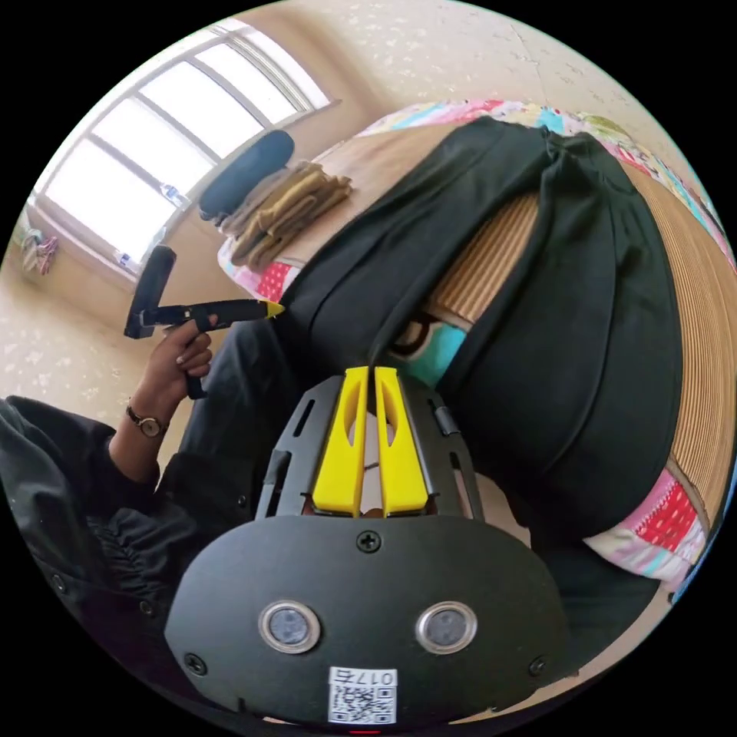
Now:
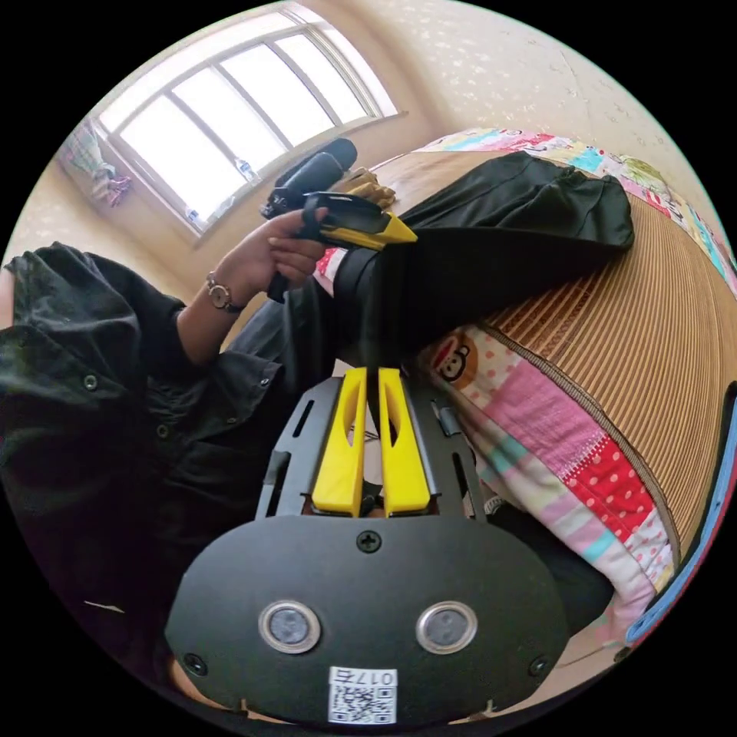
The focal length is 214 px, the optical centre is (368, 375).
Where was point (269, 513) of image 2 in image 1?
on the gripper
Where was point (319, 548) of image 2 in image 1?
on the gripper
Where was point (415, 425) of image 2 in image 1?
moved
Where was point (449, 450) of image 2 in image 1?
on the gripper
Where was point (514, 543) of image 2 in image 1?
on the gripper
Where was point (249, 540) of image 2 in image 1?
on the gripper
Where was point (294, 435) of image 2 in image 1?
on the gripper
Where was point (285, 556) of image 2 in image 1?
on the gripper
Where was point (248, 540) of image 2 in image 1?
on the gripper
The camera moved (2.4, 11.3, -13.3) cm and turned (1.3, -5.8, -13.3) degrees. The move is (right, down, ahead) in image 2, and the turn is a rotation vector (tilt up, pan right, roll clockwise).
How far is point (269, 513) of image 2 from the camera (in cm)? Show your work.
Match in image 1: it moves with the camera, so can't triangulate
Estimated depth ≈ 5.5 cm
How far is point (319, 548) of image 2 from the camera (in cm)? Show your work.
Match in image 1: it moves with the camera, so can't triangulate
Estimated depth ≈ 4.1 cm
